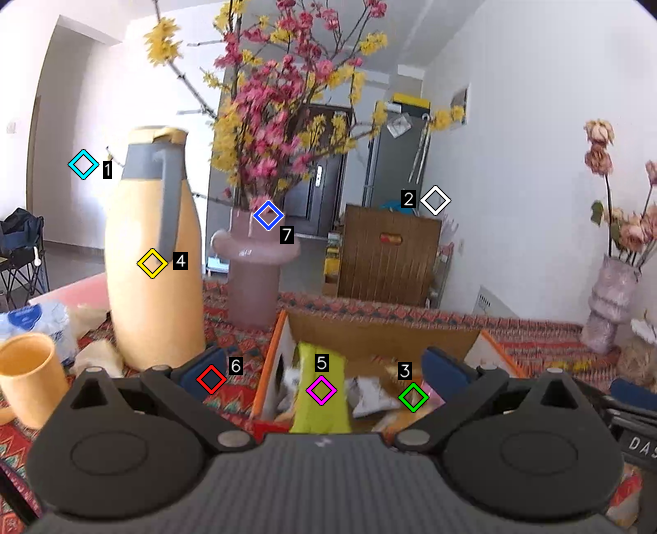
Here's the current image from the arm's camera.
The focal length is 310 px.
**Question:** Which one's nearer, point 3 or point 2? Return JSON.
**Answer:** {"result": "point 3"}

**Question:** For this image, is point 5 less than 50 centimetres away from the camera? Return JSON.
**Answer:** {"result": true}

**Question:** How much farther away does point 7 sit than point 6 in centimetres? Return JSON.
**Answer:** {"result_cm": 34.6}

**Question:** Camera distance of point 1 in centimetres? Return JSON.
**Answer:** {"result_cm": 246.0}

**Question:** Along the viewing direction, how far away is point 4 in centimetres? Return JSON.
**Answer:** {"result_cm": 30.9}

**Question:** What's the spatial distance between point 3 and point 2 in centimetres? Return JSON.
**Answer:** {"result_cm": 246.6}

